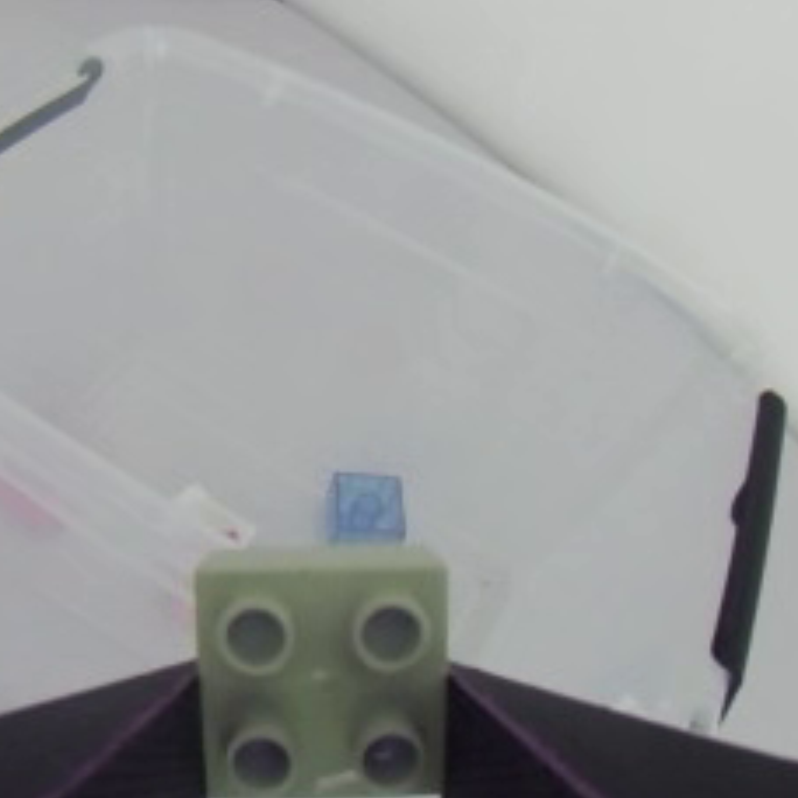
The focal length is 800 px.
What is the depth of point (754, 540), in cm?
19.2
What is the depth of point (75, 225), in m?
0.31
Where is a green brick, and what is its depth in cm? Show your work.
Pixel: (330, 694)
Edge pixels: (200, 677), (445, 668)
Apparent size = √((445 - 200)² + (677 - 668)²) = 245 px
Physical size ≈ 3.0 cm
Depth = focal length · physical size / apparent size = 800 · 3.0 / 245 = 9.8 cm
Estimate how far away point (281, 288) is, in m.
0.33
